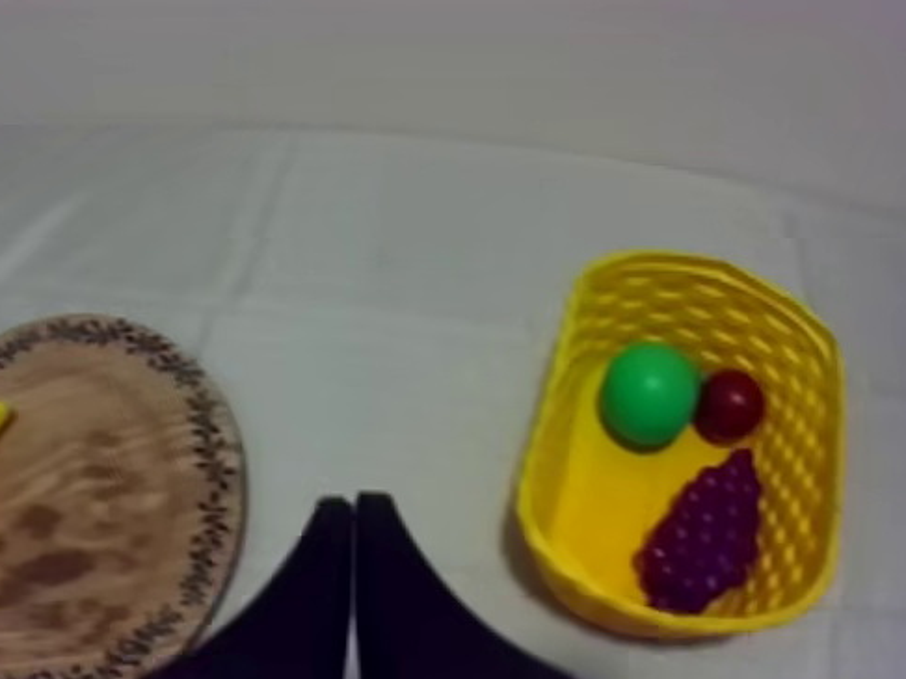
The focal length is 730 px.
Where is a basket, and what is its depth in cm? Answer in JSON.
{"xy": [575, 510], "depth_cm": 44.1}
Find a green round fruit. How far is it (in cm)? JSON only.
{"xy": [650, 393], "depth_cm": 42.5}
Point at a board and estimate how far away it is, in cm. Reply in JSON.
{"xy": [97, 510], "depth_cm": 45.9}
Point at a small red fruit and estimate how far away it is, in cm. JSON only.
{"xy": [732, 402], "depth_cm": 43.0}
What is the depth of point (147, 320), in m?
0.539
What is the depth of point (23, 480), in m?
0.473
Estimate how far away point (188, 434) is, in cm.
47.7
